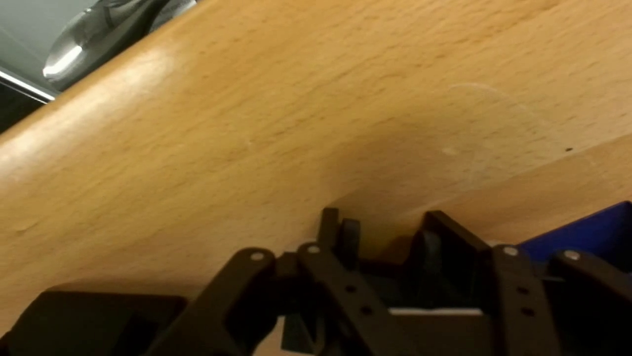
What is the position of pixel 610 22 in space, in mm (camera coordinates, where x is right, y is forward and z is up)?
(97, 121, 52)

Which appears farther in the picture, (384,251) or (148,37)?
(384,251)

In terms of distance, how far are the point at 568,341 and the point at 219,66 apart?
150 millimetres

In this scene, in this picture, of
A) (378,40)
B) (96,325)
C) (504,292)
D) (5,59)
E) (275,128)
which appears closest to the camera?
(504,292)

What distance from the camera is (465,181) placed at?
0.513 feet

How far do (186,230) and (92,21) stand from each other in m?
0.157

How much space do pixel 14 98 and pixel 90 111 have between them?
198 millimetres

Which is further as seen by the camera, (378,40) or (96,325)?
(96,325)

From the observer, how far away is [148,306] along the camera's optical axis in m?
0.192

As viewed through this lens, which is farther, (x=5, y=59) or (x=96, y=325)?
(x=5, y=59)

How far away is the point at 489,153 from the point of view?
0.148 metres

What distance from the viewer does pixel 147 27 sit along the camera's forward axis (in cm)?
22.9

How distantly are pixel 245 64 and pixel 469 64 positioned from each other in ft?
0.267

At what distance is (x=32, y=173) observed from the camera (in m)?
0.164

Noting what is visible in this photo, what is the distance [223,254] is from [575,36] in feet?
0.567

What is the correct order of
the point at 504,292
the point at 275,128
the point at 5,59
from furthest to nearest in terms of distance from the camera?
the point at 5,59 → the point at 275,128 → the point at 504,292

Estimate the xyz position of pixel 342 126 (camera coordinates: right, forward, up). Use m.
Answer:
(0.010, 0.145, 0.021)

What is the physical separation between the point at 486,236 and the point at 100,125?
0.179 meters

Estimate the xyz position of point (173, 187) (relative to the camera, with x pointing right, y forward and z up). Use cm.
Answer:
(-6.5, 16.4, -0.3)

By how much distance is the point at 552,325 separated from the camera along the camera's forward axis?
8.3cm

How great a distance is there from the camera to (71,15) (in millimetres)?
270

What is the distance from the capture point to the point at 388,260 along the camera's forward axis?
7.20 inches

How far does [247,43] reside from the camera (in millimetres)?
129
